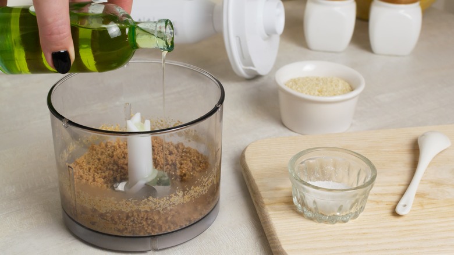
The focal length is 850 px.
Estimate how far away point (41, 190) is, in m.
0.73
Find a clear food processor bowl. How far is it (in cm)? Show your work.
Location: (127, 153)
Endpoints: (132, 249), (143, 60)
Size in the image = √((143 − 132)² + (249 − 60)²) = 189 px
Real size ≈ 14.5 cm
Depth = focal length × real size / size in the image = 850 × 14.5 / 189 = 65.2 cm
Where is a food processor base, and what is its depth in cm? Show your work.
Location: (141, 240)
Endpoints: (71, 231), (212, 223)
Size in the image = √((212 − 71)² + (231 − 223)²) = 141 px
Real size ≈ 10.8 cm
Depth = focal length × real size / size in the image = 850 × 10.8 / 141 = 65.1 cm
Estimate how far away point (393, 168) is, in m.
0.74
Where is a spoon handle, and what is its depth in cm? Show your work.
Location: (412, 187)
Endpoints: (400, 214), (426, 156)
Size in the image = √((426 − 400)² + (214 − 156)²) = 64 px
Real size ≈ 5.2 cm
Depth = focal length × real size / size in the image = 850 × 5.2 / 64 = 69.1 cm
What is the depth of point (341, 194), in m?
0.65
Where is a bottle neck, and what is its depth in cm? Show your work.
Location: (155, 35)
Endpoints: (135, 33), (173, 36)
Size in the image = √((173 − 135)² + (36 − 33)²) = 38 px
Real size ≈ 2.7 cm
Depth = focal length × real size / size in the image = 850 × 2.7 / 38 = 60.4 cm
